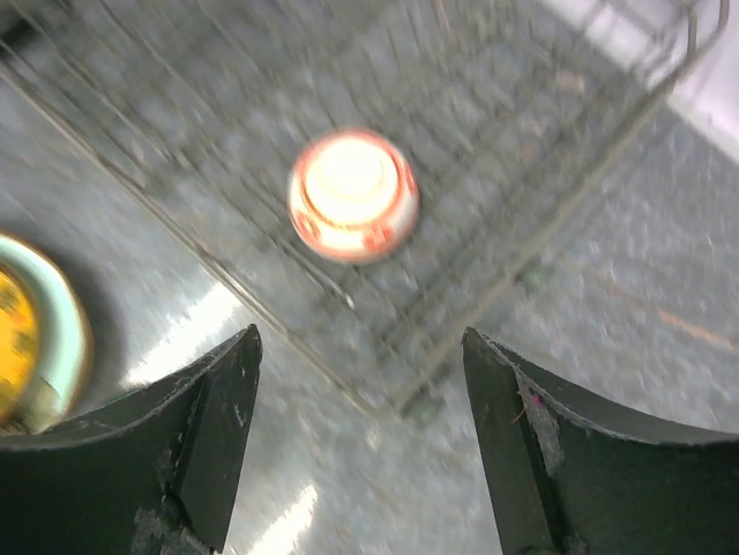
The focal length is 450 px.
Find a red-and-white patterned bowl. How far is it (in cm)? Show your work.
Pixel: (352, 195)
Edge pixels: (322, 137), (382, 256)
Size in the image = sqrt((382 - 322)^2 + (256 - 137)^2) = 133 px
Actual size ≈ 10.7 cm
Depth = focal length * actual size / size in the image = 450 * 10.7 / 133 = 36.2 cm
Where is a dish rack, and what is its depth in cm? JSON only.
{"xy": [196, 98], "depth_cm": 42.0}
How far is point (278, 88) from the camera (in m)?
0.424
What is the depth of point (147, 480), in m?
0.073
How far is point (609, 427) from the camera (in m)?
0.072
